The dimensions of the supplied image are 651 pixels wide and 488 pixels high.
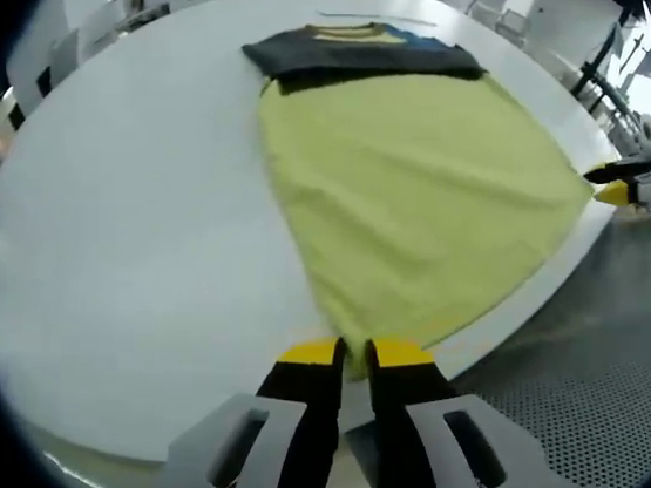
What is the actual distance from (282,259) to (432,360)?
94 millimetres

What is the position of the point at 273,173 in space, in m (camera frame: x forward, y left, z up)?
(0.163, 0.036, 0.048)

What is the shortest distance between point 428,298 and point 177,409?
0.164 metres

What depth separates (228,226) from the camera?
0.148 metres

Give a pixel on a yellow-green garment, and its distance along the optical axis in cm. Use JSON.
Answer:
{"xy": [419, 192], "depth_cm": 16.2}

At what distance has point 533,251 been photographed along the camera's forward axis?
0.148m

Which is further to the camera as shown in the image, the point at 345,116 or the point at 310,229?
the point at 345,116

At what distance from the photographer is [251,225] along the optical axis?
149 millimetres

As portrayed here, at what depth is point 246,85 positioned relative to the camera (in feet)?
0.702

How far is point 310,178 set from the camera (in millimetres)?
162

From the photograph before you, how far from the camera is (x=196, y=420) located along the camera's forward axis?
0.100 m

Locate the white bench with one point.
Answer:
(131,228)

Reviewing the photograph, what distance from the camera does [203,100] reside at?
8.03 inches

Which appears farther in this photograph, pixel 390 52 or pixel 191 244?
pixel 390 52

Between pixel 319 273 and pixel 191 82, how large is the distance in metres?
0.276

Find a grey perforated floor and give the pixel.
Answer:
(599,368)

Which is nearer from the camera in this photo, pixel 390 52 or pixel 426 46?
pixel 390 52

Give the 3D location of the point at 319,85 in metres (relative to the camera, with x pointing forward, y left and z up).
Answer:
(0.212, 0.010, 0.158)

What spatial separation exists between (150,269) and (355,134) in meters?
0.180

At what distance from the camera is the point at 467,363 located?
0.118m
